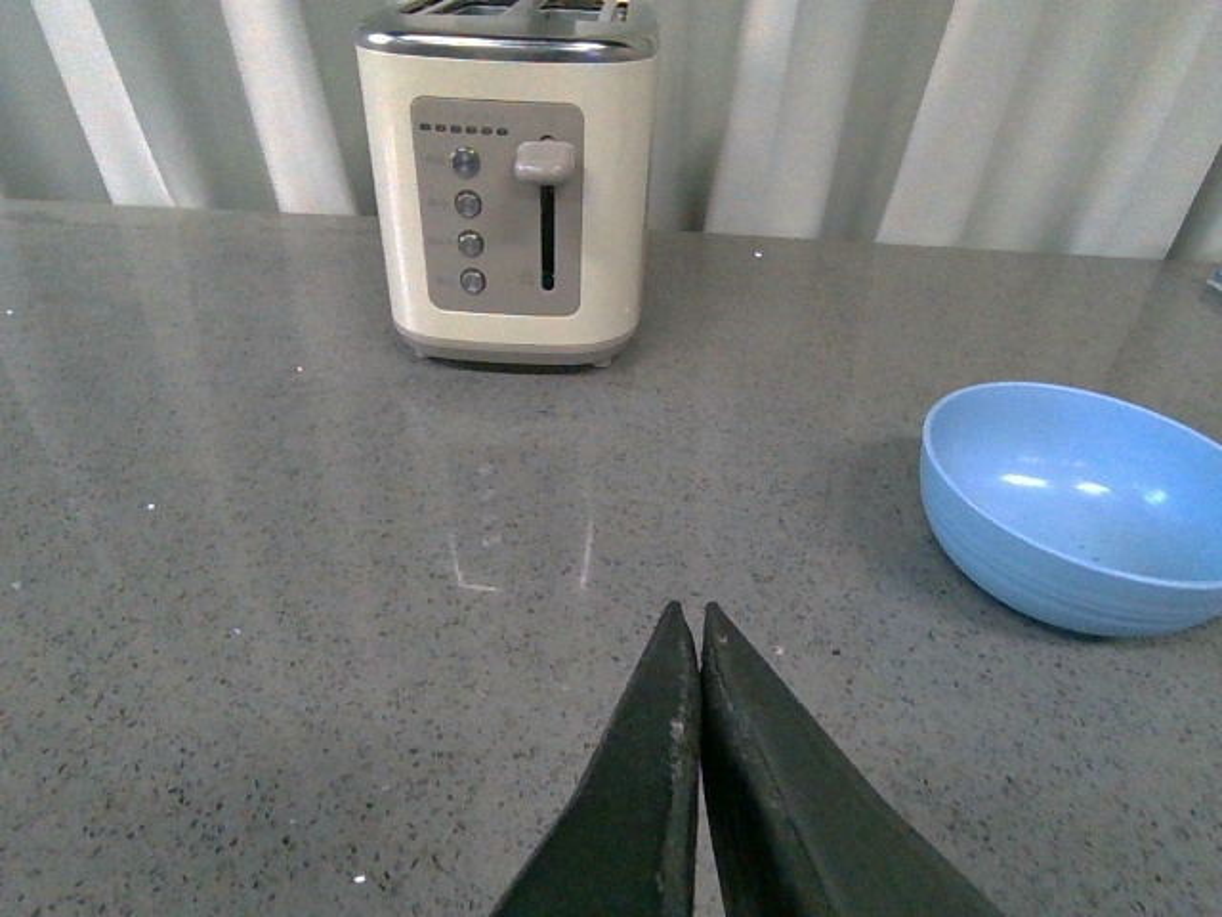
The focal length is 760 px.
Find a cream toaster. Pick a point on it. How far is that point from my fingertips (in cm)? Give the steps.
Where the fingertips would meet: pixel (677, 630), depth ≈ 10.2 cm
Cream toaster: pixel (508, 180), depth ≈ 37.6 cm
Ahead = object depth - fingertip depth = 37.6 - 10.2 = 27.4 cm
Right of the fingertips ≈ -5.9 cm
Down from the fingertips ≈ -16.5 cm
Straight-line distance = √(ahead² + right² + down²) = √(27.4² + (-5.9)² + (-16.5)²) = 32.5 cm
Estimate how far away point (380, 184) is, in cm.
39.5
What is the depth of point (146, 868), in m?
0.212
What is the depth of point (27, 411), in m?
0.410
